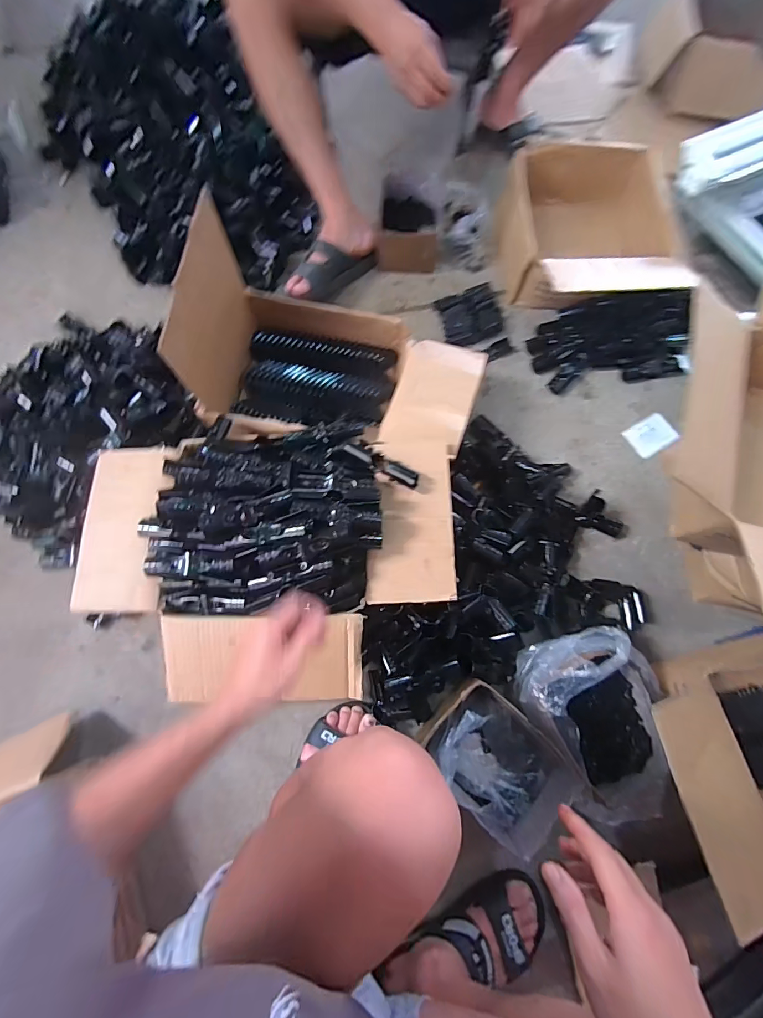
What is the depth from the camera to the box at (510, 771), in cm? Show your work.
Edges: (433, 718), (551, 833)
Physical size across the line of sight ≈ 25.5 cm
Size in the image = √((551 − 433)² + (833 − 718)²) = 165 px
Focal length ≈ 420 px
Distance from the camera = focal length × physical size / size in the image = 420 × 25.5 / 165 = 64.9 cm
